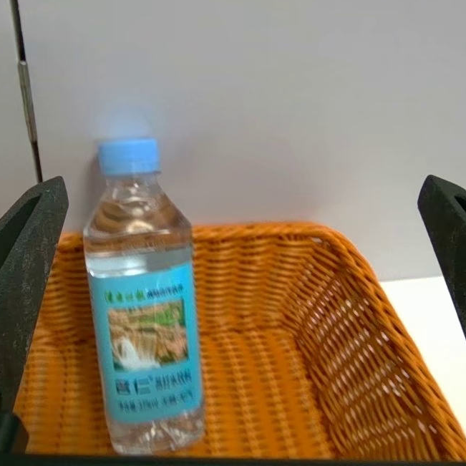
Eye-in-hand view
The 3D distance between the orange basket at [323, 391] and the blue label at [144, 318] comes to fifteen centimetres.
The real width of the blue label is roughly five centimetres.
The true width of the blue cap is two centimetres.
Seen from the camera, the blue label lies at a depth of twenty-five centimetres.
